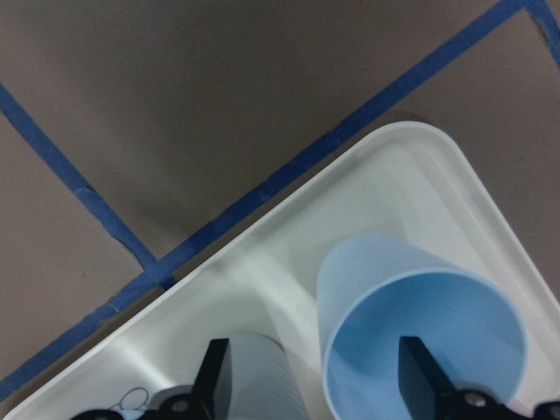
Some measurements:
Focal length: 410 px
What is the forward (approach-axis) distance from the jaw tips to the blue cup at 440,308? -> 0.038 m.
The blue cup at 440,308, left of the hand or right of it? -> Right.
